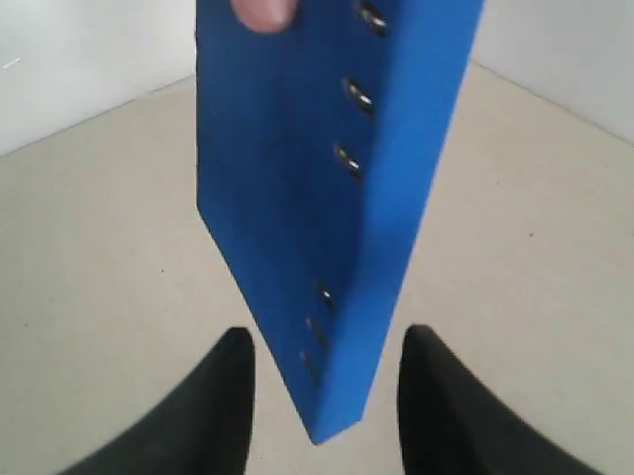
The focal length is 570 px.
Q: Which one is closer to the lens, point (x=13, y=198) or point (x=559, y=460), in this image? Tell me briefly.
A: Point (x=559, y=460), by the look of it.
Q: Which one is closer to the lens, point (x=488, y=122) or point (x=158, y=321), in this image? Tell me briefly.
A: Point (x=158, y=321), by the look of it.
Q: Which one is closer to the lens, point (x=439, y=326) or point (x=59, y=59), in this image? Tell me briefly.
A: Point (x=439, y=326), by the look of it.
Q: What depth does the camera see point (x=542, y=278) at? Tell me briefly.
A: Close to 0.42 m.
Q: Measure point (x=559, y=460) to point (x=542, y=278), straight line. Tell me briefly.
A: Just about 0.37 m.
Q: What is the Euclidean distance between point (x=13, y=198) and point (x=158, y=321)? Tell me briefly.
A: About 0.30 m apart.
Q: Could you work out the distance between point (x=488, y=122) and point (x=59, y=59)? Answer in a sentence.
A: The distance is about 0.47 m.
